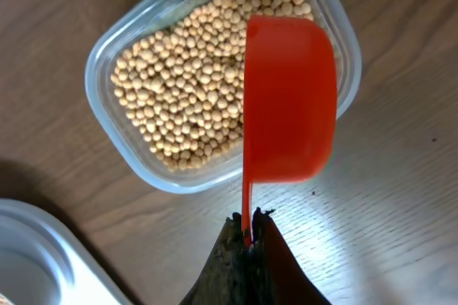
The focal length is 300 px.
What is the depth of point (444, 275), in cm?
28.4
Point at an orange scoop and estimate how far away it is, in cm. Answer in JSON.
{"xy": [291, 80], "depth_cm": 9.2}
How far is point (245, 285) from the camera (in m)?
0.06
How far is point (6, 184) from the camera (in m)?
0.29
